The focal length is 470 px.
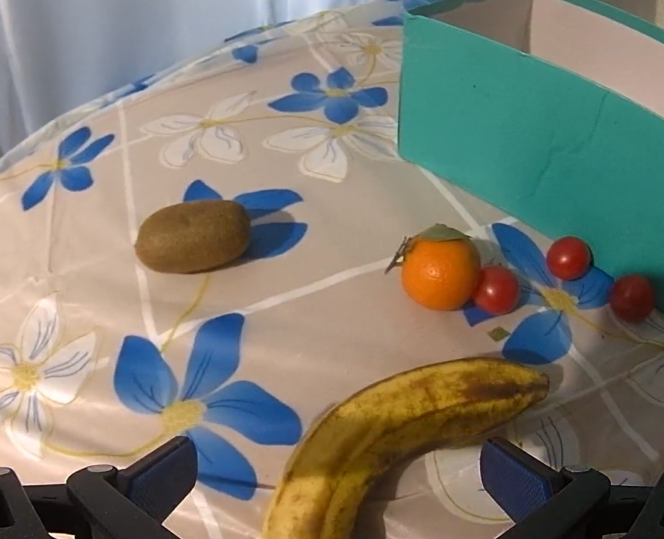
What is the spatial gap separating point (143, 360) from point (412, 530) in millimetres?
159

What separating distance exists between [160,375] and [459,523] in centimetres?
16.1

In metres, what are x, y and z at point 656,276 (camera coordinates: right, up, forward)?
(0.187, 0.002, 0.225)

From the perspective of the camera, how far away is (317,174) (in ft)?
1.053

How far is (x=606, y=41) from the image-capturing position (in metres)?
0.331

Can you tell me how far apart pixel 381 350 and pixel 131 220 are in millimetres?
197

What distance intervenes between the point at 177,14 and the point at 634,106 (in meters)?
0.493

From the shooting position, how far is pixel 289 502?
15.4cm

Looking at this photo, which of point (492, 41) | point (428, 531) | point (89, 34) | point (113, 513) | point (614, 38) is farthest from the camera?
point (89, 34)

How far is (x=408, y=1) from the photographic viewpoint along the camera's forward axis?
1.752ft

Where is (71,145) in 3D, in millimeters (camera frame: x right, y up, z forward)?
(-243, 124, 385)

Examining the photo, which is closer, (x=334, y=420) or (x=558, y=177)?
(x=334, y=420)

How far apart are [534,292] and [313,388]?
13.4cm

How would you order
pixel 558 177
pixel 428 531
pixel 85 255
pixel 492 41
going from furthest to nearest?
1. pixel 85 255
2. pixel 558 177
3. pixel 492 41
4. pixel 428 531

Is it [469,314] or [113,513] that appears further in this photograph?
[469,314]

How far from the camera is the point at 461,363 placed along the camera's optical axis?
0.187 m

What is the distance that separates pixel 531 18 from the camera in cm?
36.9

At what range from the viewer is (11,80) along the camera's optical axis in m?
0.390

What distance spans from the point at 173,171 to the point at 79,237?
86mm

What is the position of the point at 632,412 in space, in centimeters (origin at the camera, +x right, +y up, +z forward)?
(15.4, -6.8, 19.5)

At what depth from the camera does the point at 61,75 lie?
0.429m

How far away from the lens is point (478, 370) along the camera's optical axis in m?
0.184
